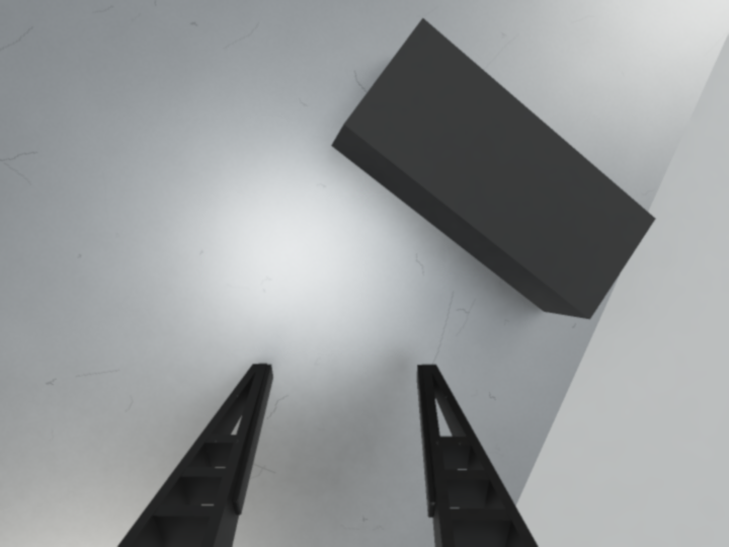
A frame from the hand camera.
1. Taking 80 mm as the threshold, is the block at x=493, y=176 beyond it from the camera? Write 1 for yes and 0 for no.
1
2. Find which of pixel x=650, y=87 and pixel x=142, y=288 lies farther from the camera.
Pixel x=650, y=87.
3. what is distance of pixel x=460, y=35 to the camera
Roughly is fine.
Around 162 mm.
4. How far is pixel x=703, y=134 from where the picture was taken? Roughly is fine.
Around 182 mm.
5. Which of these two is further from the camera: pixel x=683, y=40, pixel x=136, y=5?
Pixel x=683, y=40.
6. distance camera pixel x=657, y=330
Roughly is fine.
Around 180 mm.
